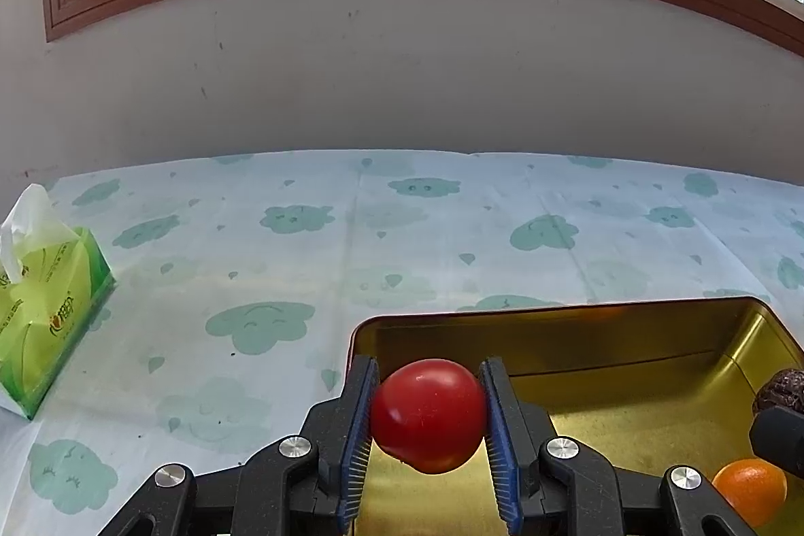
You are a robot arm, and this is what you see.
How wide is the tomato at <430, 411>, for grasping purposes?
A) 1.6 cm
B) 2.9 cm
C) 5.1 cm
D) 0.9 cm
B
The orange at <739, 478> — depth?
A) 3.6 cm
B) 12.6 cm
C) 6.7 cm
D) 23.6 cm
B
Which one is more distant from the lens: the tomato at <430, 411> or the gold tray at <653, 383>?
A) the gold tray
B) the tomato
A
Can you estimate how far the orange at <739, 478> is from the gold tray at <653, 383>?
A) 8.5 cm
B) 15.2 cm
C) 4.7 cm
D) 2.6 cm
A
